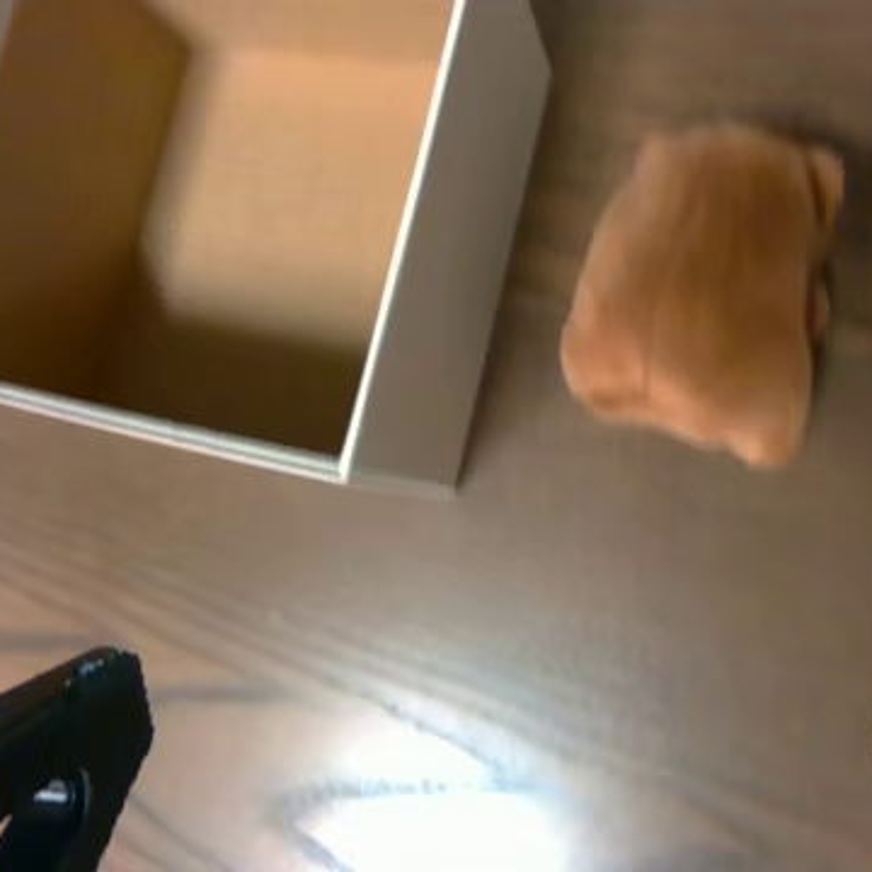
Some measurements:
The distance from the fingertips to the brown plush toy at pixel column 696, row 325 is 16.0 cm.
